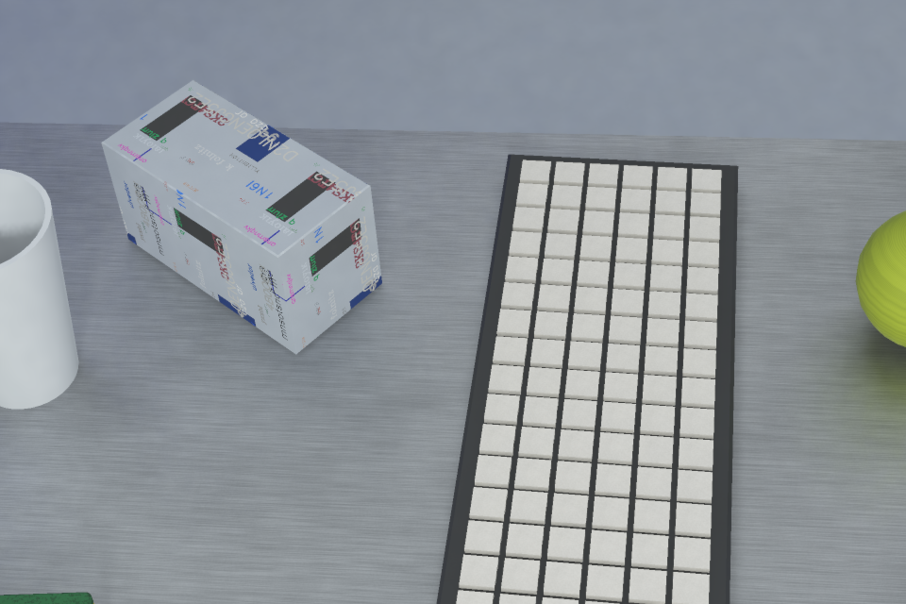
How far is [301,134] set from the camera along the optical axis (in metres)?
0.968

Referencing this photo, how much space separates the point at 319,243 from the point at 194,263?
0.089 metres

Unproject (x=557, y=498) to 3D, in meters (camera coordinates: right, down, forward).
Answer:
(0.049, 0.092, 0.759)

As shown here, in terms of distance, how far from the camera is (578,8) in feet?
7.741

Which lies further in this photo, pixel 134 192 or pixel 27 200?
pixel 134 192

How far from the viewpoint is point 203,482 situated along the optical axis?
0.797 meters

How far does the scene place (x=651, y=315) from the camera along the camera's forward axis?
2.741ft

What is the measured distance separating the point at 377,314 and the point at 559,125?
1359mm

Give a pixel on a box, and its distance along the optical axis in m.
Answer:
[245, 213], 0.817 m

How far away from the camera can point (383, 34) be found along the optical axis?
234.3cm

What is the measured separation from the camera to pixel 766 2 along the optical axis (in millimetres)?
2348

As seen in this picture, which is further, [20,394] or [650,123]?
[650,123]

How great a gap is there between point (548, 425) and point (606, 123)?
143.8 cm

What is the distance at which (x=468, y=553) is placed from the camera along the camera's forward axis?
2.444ft

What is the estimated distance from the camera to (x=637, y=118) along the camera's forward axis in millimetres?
2191

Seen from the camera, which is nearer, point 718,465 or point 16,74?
point 718,465

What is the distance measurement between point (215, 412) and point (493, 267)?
0.165 m

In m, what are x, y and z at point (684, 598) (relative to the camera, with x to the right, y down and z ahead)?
(0.103, 0.131, 0.719)
